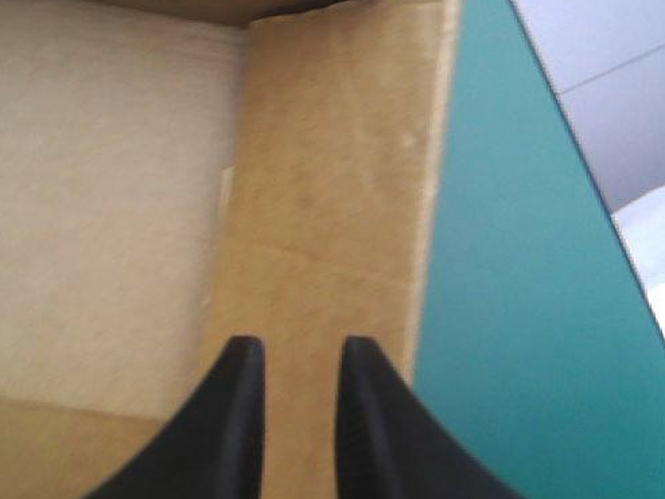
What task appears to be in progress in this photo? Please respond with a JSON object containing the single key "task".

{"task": "positioning a gripper over or beside the side wall of an open brown cardboard container"}

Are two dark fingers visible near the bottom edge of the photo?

Yes, two dark fingers.

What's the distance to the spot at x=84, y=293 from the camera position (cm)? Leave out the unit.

28.8

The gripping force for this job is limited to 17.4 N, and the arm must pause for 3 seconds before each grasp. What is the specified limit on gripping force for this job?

The gripping force is limited to 17.4 N.

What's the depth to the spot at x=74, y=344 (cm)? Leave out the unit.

28.9

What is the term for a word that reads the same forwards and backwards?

Such a word is called a palindrome.

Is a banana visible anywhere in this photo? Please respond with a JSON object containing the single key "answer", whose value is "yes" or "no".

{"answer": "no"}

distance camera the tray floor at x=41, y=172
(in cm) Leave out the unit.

28.3

